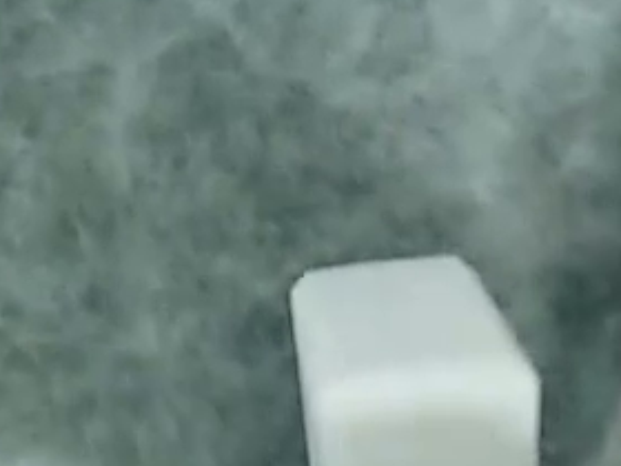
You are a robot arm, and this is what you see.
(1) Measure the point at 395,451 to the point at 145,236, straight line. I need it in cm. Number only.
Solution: 4.2
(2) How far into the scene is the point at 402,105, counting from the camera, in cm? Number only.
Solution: 11.4
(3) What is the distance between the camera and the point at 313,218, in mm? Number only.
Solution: 117
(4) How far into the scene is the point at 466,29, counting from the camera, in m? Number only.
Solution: 0.112
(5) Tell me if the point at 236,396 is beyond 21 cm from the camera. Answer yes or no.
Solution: No.
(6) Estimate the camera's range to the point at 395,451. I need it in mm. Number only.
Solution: 90
